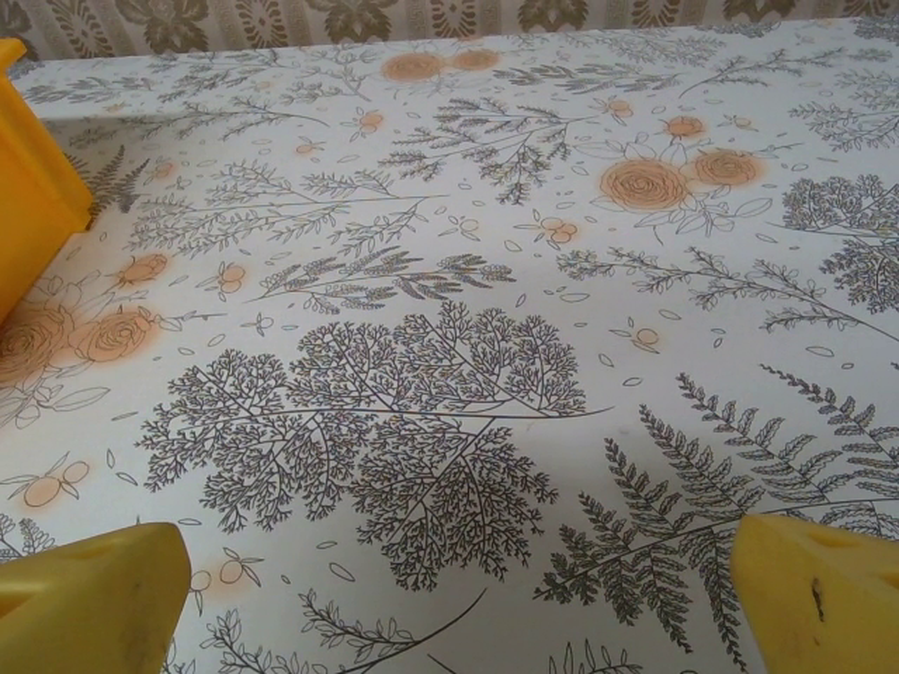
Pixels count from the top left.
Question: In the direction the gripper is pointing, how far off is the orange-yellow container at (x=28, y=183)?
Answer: 17.4 centimetres.

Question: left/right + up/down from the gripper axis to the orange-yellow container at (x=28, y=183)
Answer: Go 18.5 centimetres left and 3.2 centimetres up.

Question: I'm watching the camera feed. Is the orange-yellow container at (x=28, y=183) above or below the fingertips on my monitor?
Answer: The orange-yellow container at (x=28, y=183) appears above the fingertips in the picture.

